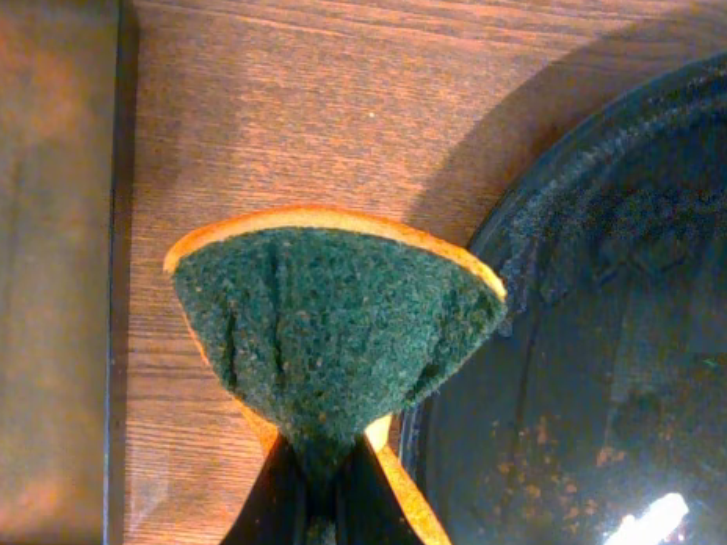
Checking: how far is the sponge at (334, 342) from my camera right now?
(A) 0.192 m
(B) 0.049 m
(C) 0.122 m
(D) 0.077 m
D
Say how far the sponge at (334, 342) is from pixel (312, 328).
0.004 m.
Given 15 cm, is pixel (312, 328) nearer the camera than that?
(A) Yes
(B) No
A
